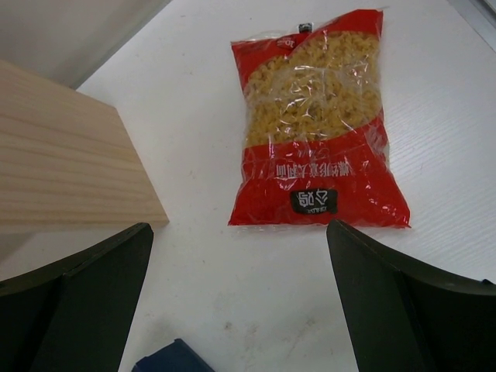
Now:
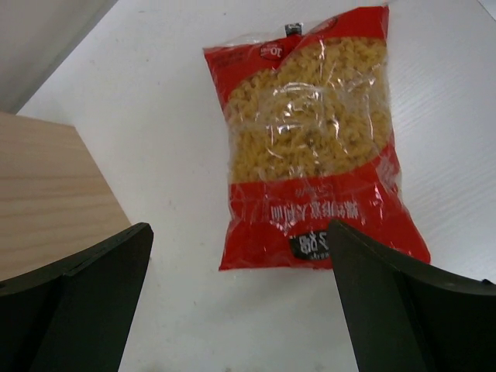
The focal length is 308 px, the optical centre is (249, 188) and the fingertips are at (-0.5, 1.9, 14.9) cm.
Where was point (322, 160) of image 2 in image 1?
[321, 128]
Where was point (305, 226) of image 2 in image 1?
[304, 183]
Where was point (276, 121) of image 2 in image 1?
[285, 95]
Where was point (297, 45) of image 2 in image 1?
[307, 37]
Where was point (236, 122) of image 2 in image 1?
[253, 98]
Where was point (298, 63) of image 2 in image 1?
[306, 51]
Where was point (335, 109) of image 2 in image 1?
[334, 87]
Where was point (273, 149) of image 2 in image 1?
[282, 118]
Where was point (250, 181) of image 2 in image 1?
[261, 144]
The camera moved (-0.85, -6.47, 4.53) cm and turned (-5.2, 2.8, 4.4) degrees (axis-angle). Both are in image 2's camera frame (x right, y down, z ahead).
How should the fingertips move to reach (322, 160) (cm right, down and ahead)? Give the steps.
Match in image 1: (321, 128)
Lens distortion: small
Corrected for the turn = (321, 128) rotated by (5.2, -2.8, -4.4) degrees = (301, 94)
Parallax in y = 94 − 160 = -66 px
Pixels from centre = 94 − 188 = -94 px
Depth = (focal length × move down − pixels from centre × move ahead) ÷ parallax = (308 × (-6.47) − (-94) × 4.53) ÷ (-66) = (-1992.76 − (-425.82)) ÷ (-66) = -1566.94 ÷ (-66) = 23.7 cm
Right of the camera = (x − centre x) × depth ÷ focal length = (322 − 249) × 23.7 ÷ 308 = 5.6 cm
Down from the camera = (y − centre y) × depth ÷ focal length = (160 − 188) × 23.7 ÷ 308 = -2.2 cm
Offset = (right, down, depth) − fingertips = (5.6, -2.2, 23.7) − (-0.5, 1.9, 14.9) = (6.1, -4.1, 8.8) cm
Would the fingertips close on that exact spot? no
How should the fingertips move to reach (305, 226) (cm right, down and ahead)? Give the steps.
Match in image 1: (304, 183)
Lens distortion: small
Corrected for the turn = (304, 183) rotated by (5.2, -2.8, -4.4) degrees = (287, 151)
Parallax in y = 151 − 226 = -75 px
Pixels from centre = 151 − 188 = -37 px
Depth = (focal length × move down − pixels from centre × move ahead) ÷ parallax = (308 × (-6.47) − (-37) × 4.53) ÷ (-75) = (-1992.76 − (-167.61)) ÷ (-75) = -1825.15 ÷ (-75) = 24.3 cm
Right of the camera = (x − centre x) × depth ÷ focal length = (305 − 249) × 24.3 ÷ 308 = 4.4 cm
Down from the camera = (y − centre y) × depth ÷ focal length = (226 − 188) × 24.3 ÷ 308 = 3.0 cm
Offset = (right, down, depth) − fingertips = (4.4, 3.0, 24.3) − (-0.5, 1.9, 14.9) = (4.9, 1.1, 9.4) cm
Would the fingertips close on that exact spot? no
